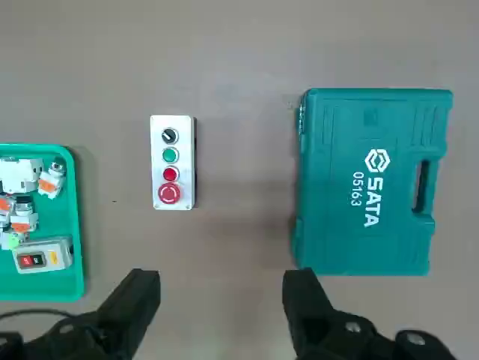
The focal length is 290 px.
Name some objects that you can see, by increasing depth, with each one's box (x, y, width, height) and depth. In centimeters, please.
- white electrical component: [150, 116, 45, 94]; 49.5 cm
- teal plastic tool case: [292, 88, 161, 187]; 50.2 cm
- white electrical component: [0, 158, 43, 36]; 55.2 cm
- white electrical component: [38, 158, 28, 42]; 56.2 cm
- white electrical component: [12, 236, 61, 38]; 56.7 cm
- white electrical component: [0, 196, 16, 33]; 57.1 cm
- white electrical component: [10, 196, 28, 37]; 57.7 cm
- white electrical component: [0, 229, 29, 21]; 58.3 cm
- green plastic tray: [0, 144, 85, 158]; 60.2 cm

